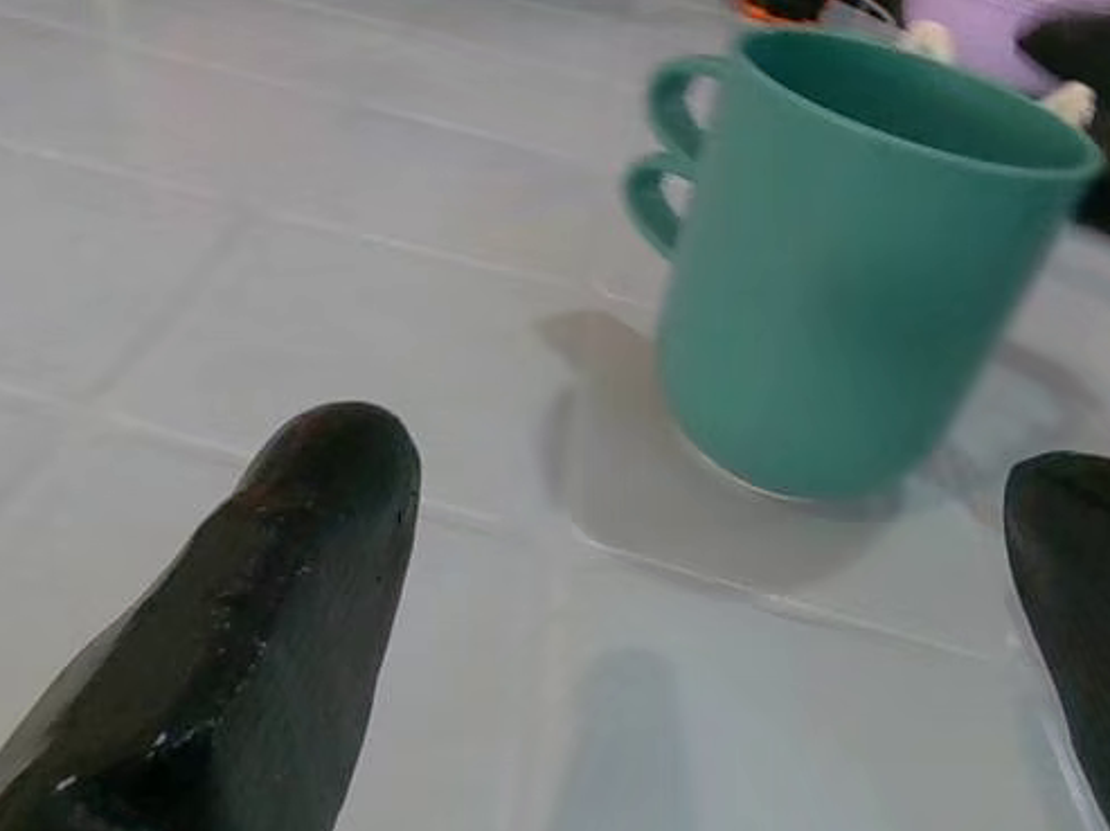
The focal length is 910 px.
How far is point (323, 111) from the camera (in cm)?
36.1
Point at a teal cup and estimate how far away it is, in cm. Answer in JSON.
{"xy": [865, 228], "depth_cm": 17.8}
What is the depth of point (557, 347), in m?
0.26
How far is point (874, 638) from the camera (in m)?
0.20
